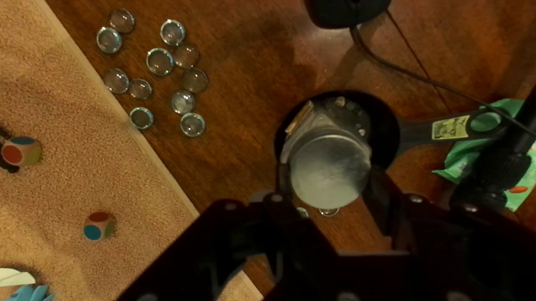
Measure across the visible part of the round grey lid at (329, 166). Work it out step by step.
Physical span: about 4.1 cm
Endpoints: (328, 133), (332, 208)
Span in pixels = sqrt((332 - 328)^2 + (208 - 133)^2) = 75 px
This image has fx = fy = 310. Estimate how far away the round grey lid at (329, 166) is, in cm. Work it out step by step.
Depth = focal length * physical span / span in pixels = 310 * 4.1 / 75 = 16.9 cm
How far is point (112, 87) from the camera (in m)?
0.255
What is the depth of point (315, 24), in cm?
23.9
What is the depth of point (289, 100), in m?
0.258
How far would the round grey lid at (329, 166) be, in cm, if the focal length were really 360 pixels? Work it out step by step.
Depth = focal length * physical span / span in pixels = 360 * 4.1 / 75 = 19.7 cm
